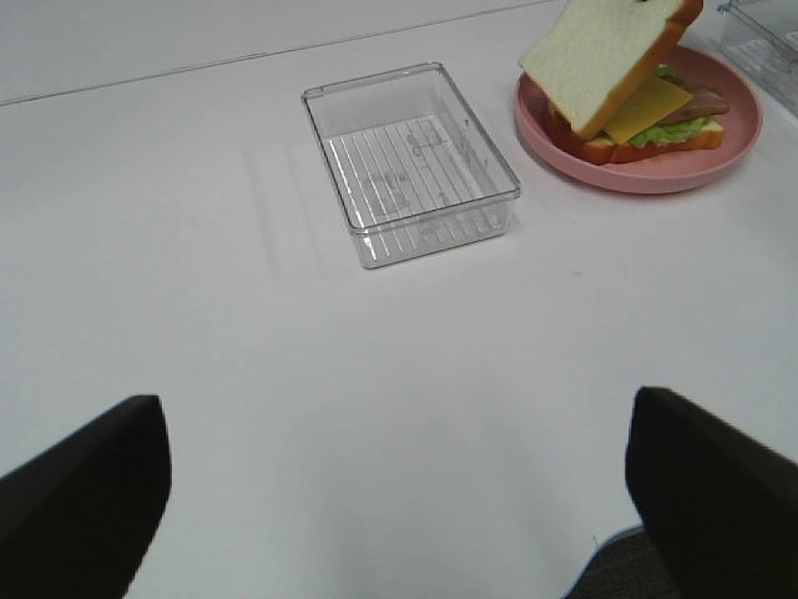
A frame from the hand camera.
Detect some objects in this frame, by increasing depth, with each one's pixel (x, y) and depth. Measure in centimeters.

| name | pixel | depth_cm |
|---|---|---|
| sandwich | [610, 89] | 49.3 |
| white bread slice | [597, 53] | 50.5 |
| pink plate | [683, 170] | 52.2 |
| white bread slice | [599, 150] | 52.3 |
| green lettuce | [660, 135] | 52.4 |
| bacon slice | [706, 101] | 53.7 |
| yellow cheese slice | [656, 97] | 53.9 |
| clear plastic basket | [414, 172] | 54.7 |
| green lettuce | [663, 70] | 58.0 |
| clear plastic basket | [759, 36] | 59.1 |

